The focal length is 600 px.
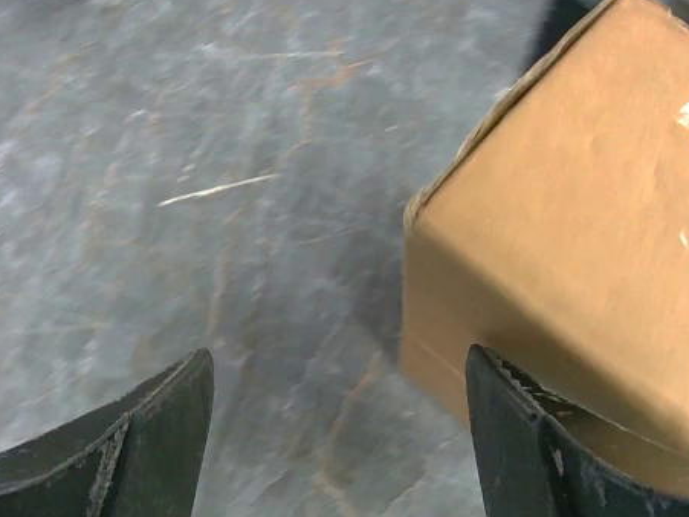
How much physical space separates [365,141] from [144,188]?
0.434 ft

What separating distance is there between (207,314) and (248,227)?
0.055m

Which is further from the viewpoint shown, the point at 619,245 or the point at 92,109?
the point at 92,109

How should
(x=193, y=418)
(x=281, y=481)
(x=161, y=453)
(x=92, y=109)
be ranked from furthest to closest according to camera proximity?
(x=92, y=109) > (x=281, y=481) > (x=193, y=418) > (x=161, y=453)

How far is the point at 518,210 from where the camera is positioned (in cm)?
12.0

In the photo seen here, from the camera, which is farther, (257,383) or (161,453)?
(257,383)

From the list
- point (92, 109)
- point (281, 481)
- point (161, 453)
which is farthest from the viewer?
point (92, 109)

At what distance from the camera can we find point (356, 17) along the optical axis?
0.381m

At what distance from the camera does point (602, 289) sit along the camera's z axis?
0.375 ft

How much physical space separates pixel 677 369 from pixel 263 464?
0.250 m

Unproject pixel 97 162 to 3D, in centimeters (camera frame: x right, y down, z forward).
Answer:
(-14.3, -5.5, 34.7)

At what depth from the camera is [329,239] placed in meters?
0.348

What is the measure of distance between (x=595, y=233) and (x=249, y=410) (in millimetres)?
246

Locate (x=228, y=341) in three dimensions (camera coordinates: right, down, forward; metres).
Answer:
(-0.064, 0.046, 0.331)

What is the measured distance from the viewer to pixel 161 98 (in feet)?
1.178

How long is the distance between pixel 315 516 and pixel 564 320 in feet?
0.797

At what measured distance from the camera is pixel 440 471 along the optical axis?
0.324m

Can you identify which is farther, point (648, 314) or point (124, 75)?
point (124, 75)

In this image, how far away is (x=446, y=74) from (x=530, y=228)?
0.281 metres

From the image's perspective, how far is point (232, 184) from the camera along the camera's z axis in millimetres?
351

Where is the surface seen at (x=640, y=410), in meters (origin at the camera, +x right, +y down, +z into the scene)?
(0.056, 0.029, 0.111)

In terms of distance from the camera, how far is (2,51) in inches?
14.09

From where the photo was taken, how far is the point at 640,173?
0.119 m
